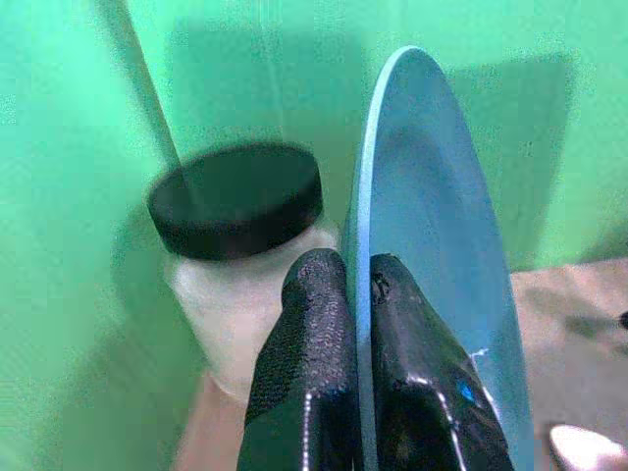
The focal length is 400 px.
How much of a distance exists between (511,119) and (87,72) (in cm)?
26.9

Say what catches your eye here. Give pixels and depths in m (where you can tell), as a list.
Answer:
- jar (241, 285): 0.227 m
- black lid (235, 195)

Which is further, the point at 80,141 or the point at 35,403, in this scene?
the point at 80,141

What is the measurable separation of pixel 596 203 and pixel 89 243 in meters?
0.363

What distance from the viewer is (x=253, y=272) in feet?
0.733

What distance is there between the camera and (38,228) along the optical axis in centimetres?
17.2

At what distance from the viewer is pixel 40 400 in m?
0.164

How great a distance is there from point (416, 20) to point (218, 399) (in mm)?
290

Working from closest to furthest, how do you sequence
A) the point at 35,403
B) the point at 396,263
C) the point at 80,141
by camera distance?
the point at 396,263 → the point at 35,403 → the point at 80,141

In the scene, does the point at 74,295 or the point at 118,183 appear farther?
the point at 118,183

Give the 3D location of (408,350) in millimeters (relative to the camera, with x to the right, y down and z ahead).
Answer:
(14, 17, 60)

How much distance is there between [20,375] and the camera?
157 mm

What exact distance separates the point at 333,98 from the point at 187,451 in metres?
0.255

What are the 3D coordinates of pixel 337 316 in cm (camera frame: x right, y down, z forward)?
(0.3, 1.4, 6.8)

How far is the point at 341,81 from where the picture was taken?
0.264 meters

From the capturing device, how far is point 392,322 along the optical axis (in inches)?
2.58

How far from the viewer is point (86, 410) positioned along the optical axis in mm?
186

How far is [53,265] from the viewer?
0.177 m
